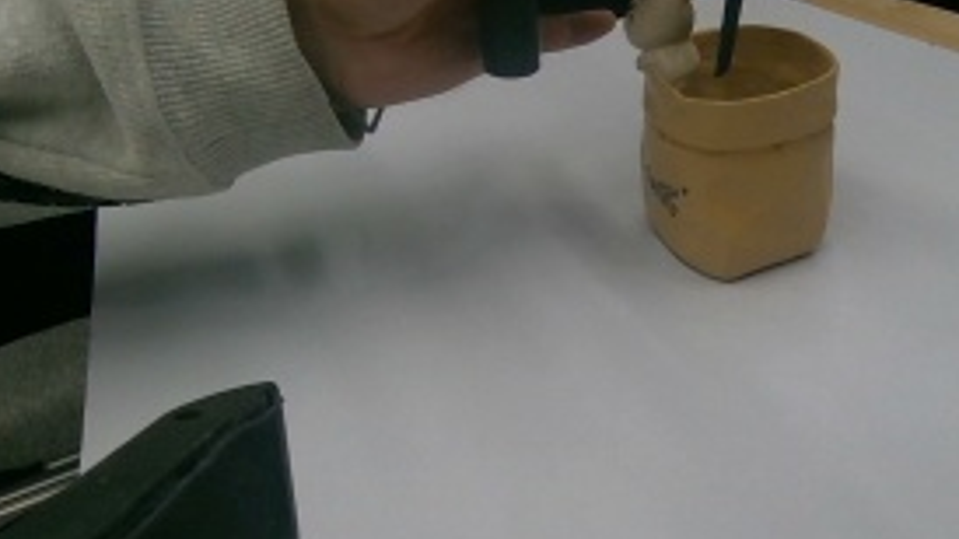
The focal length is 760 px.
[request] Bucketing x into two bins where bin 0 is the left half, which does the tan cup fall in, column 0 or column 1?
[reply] column 1
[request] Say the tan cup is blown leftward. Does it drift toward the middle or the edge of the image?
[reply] the middle
